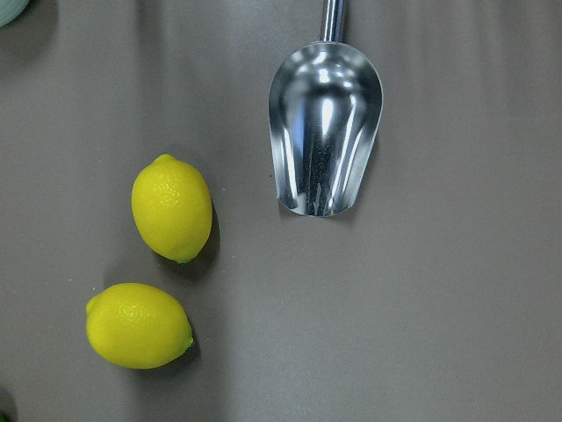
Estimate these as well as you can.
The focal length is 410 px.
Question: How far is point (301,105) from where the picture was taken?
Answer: 35.1cm

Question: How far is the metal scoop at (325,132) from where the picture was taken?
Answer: 35.6cm

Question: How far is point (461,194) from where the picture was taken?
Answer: 38.3cm

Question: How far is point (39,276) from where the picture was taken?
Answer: 38.9cm

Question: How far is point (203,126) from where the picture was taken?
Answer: 39.0cm

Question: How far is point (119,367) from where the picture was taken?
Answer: 38.6cm

